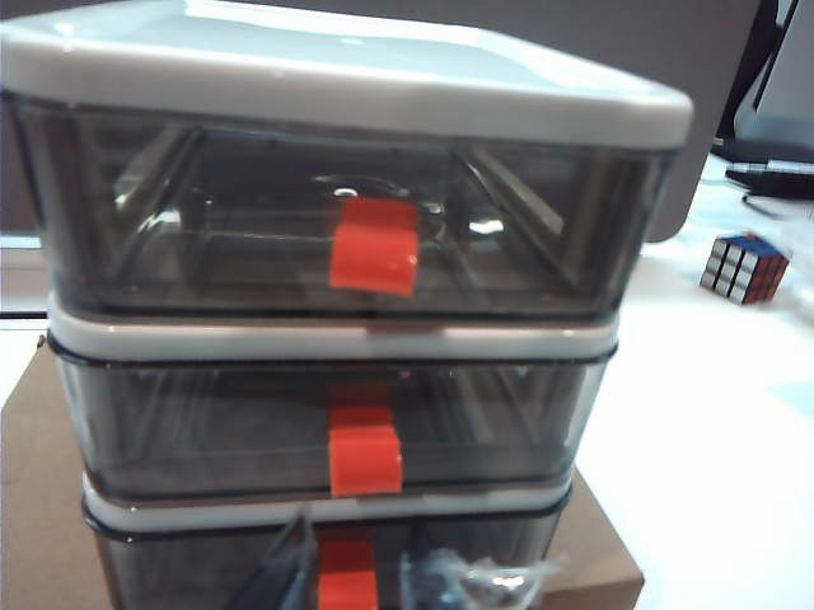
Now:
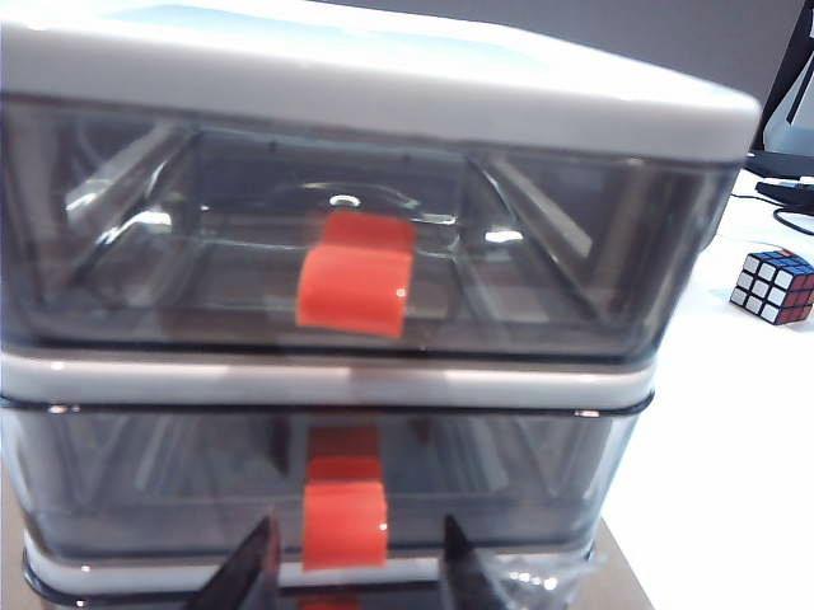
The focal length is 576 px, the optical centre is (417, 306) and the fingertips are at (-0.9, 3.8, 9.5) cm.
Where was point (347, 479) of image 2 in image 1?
[364, 424]
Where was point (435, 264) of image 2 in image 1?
[426, 250]
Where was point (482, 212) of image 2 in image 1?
[466, 201]
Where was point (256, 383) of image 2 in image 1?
[283, 341]
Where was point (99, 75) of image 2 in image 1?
[130, 89]
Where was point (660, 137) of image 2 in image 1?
[615, 129]
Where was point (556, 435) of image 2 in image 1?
[537, 385]
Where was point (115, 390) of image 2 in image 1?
[163, 349]
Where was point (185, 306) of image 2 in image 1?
[215, 279]
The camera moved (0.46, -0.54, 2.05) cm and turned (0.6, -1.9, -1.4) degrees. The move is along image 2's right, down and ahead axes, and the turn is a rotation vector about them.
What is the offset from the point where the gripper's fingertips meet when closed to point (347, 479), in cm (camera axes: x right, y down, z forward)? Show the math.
Match in image 1: (364, 424)
Lens distortion: small
With the camera's turn undone = (364, 424) rotated by (-0.6, 1.9, 1.4) degrees = (380, 429)
Parallax in y = 429 − 479 = -50 px
Pixels from centre = 429 − 306 = 123 px
Depth = (focal length × move down − pixels from centre × move ahead) / parallax = (576 × (-0.54) − 123 × 2.05) / (-50) = (-311.04 − 252.15) / (-50) = -563.19 / (-50) = 11.3 cm
Right of the camera = (x − centre x) × depth / focal length = (347 − 417) × 11.3 / 576 = -1.4 cm
Down from the camera = (y − centre y) × depth / focal length = (479 − 306) × 11.3 / 576 = 3.4 cm
From the fingertips = (right, down, depth) − fingertips = (-1.4, 3.4, 11.3) − (-0.9, 3.8, 9.5) = (-0.5, -0.4, 1.8) cm
Would closing now pinch that exact spot? no
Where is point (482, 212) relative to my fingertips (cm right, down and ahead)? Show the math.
Match in image 1: (466, 201)
Lens distortion: small
With the camera's turn undone = (466, 201) rotated by (-0.6, 1.9, 1.4) degrees = (488, 208)
Parallax in x = 488 − 482 = 6 px, too small to triangulate
Depth by eye ≈ 10.0 cm
Right of the camera = (x − centre x) × depth / focal length = (482 − 417) × 10.0 / 576 = 1.1 cm
Down from the camera = (y − centre y) × depth / focal length = (212 − 306) × 10.0 / 576 = -1.6 cm
From the fingertips = (right, down, depth) − fingertips = (1.1, -1.6, 10.0) − (-0.9, 3.8, 9.5) = (2.0, -5.4, 0.5) cm
Would closing now pinch that exact spot? no
